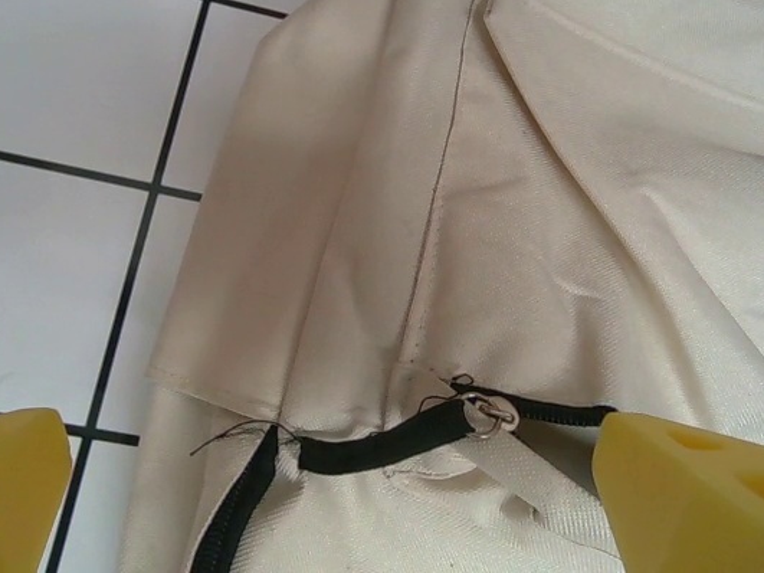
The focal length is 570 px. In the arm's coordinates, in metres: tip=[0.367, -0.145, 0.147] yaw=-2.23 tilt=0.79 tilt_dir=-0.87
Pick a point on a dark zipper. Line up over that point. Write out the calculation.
Dark zipper: pixel (357, 448)
Going straight down, the gripper lands at: (281, 427)
Gap right in the picture ≈ 0.020 m
Gap up in the picture ≈ -0.005 m
Picture right, in the arm's axes = (cos(yaw), sin(yaw)) = (cos(-2.23), sin(-2.23)) = (-0.612, -0.790)
Picture up, in the arm's axes = (-sin(yaw), cos(yaw)) = (0.790, -0.612)
Move = gap right × picture right + gap up × picture up = 0.020 × (-0.612, -0.790) + (-0.005) × (0.790, -0.612) = (-0.016, -0.013) m
Target = tip + move = (0.367, -0.145) + (-0.016, -0.013) = (0.351, -0.158) m
Distance to move = √((-0.016)² + (-0.013)²) = 0.021 m
Lined up already (within 0.02 m)? 0.021 ≥ 0.02, so no
